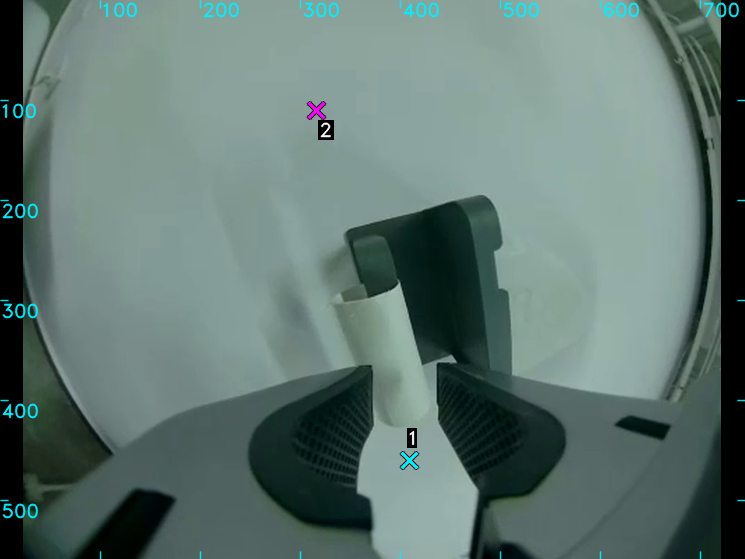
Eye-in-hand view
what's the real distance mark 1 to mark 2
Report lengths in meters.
About 0.470 m
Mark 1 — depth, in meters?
About 0.273 m
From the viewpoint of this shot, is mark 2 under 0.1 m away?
Nope
